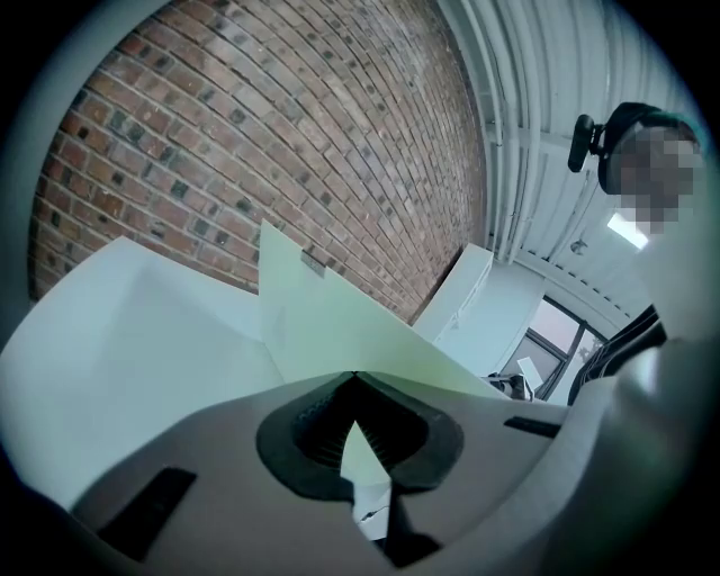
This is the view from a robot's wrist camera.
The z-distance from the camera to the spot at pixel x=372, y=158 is 54.5 cm.
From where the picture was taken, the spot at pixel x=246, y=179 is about 35.9 cm away.
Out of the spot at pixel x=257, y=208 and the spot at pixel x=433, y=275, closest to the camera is the spot at pixel x=257, y=208.
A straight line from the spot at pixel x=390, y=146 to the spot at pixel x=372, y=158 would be 11.1 cm long.
